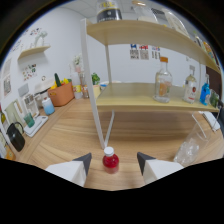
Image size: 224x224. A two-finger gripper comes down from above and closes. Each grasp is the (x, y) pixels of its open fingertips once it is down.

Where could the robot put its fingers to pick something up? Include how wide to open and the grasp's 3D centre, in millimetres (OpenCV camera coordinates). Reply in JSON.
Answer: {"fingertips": [[96, 161], [125, 158]], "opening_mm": 62, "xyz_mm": [-2, 98, 161]}

